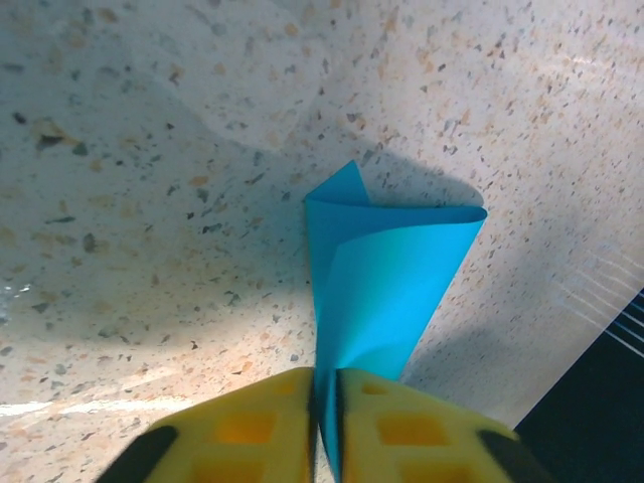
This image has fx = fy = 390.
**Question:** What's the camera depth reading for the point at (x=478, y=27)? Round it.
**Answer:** 9 centimeters

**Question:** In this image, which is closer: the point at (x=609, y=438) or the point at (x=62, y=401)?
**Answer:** the point at (x=62, y=401)

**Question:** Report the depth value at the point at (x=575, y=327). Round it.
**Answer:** 39 centimeters

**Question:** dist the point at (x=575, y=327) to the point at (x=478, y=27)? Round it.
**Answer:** 40 centimeters

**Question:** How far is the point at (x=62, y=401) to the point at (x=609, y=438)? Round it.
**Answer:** 69 centimeters

